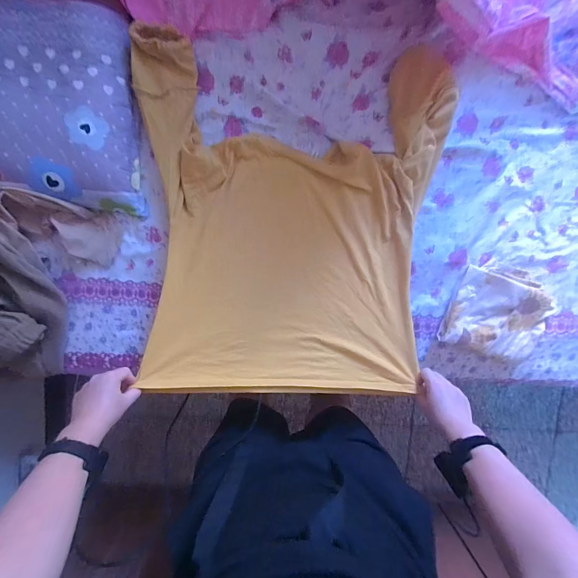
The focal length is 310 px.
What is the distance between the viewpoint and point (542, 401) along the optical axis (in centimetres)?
161.3

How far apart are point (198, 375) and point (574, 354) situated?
37.46 inches

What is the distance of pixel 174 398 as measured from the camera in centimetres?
73.4

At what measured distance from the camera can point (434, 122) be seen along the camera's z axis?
68.3 centimetres

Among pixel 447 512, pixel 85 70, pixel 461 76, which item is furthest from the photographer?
pixel 461 76

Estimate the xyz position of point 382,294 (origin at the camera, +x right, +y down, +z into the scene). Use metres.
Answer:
(0.211, 0.013, 0.693)

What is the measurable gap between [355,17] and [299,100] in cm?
20.0

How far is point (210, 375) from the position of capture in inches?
25.23

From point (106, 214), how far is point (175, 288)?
24.4cm

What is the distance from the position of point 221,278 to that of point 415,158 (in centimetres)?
50.8

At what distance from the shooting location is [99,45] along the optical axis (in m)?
0.606

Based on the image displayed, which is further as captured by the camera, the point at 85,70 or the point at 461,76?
the point at 461,76

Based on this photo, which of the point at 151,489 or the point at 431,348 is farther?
the point at 431,348

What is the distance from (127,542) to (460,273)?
92.0 centimetres

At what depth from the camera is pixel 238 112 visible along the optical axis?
0.690 metres

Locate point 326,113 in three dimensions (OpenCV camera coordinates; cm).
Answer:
(8.6, -39.5, 69.3)

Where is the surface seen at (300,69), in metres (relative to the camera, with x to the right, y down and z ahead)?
(0.026, -0.480, 0.673)

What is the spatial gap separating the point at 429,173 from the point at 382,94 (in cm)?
20.3

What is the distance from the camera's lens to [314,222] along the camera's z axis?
709mm

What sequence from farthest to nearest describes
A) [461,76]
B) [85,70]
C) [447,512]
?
[461,76] > [85,70] > [447,512]

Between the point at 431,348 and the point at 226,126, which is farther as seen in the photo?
the point at 431,348

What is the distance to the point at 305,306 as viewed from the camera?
0.699m

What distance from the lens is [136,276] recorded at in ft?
2.429
